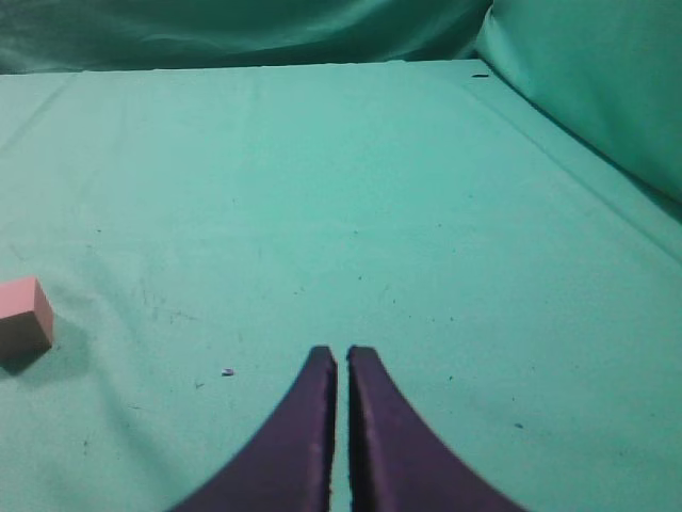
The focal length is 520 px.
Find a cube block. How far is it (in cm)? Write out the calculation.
Position in the image: (23, 316)
Edges: (27, 277), (27, 365)
Apparent size = 365 - 277 = 88 px
True size ≈ 4.9 cm
Depth = focal length · true size / apparent size = 520 · 4.9 / 88 = 29.0 cm
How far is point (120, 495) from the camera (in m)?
0.234
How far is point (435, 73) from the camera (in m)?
0.626
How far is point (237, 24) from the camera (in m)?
0.655
